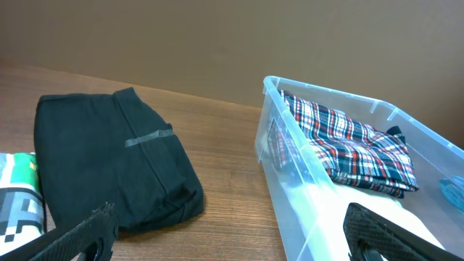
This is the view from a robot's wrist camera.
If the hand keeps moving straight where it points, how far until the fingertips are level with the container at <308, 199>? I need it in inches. 4 inches
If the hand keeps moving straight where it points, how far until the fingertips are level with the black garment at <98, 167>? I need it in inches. 6 inches
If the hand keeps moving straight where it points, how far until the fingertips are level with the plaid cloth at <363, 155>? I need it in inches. 9 inches
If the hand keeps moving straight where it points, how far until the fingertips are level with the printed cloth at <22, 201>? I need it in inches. 4 inches
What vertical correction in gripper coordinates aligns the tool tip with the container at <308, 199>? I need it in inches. down: 3 inches
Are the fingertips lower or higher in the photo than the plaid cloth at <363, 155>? lower
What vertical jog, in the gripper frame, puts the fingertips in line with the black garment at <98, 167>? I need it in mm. down: 88 millimetres
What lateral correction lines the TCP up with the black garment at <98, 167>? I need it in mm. left: 157 millimetres
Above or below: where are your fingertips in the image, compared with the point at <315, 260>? above
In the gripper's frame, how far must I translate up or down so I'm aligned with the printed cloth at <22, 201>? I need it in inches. down: 4 inches
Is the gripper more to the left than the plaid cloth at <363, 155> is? yes
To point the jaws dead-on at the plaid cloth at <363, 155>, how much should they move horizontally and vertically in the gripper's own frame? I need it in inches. right: 8 inches, down: 4 inches
